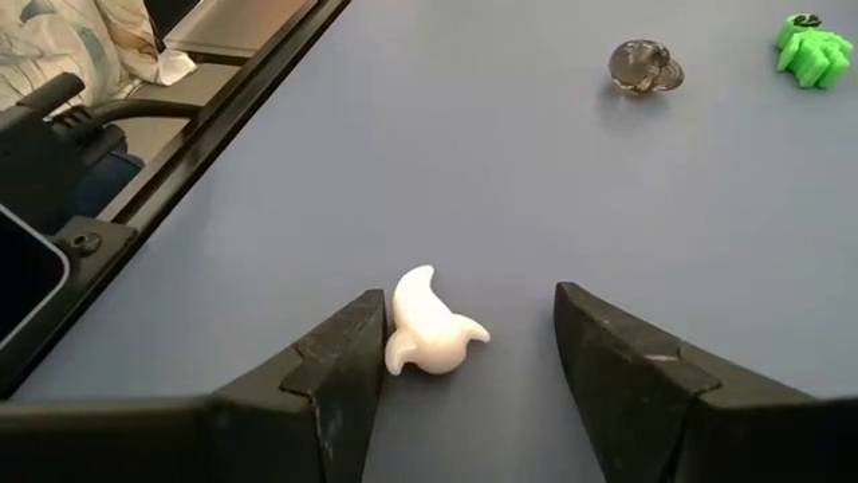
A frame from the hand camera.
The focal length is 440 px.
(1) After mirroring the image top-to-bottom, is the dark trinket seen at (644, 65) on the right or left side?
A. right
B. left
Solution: A.
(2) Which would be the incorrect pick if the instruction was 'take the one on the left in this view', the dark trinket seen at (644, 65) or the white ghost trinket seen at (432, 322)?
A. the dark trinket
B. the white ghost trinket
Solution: A.
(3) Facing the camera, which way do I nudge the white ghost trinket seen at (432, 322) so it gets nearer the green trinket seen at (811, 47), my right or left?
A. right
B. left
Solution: B.
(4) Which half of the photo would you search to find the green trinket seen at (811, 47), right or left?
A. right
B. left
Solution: A.
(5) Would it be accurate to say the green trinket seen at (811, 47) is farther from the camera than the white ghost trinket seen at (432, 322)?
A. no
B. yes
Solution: B.
